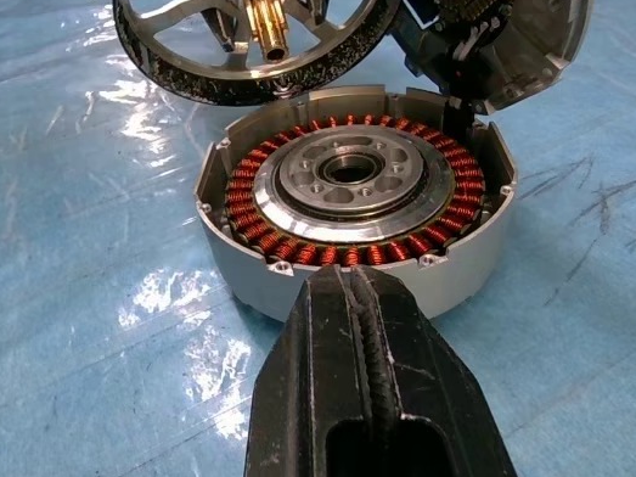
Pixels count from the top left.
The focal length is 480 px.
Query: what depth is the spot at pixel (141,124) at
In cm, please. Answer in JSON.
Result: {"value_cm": 24.4}
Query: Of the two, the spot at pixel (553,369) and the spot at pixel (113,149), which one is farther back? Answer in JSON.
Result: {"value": "spot at pixel (113,149)"}
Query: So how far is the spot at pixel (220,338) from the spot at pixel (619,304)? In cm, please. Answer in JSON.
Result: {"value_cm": 11.4}
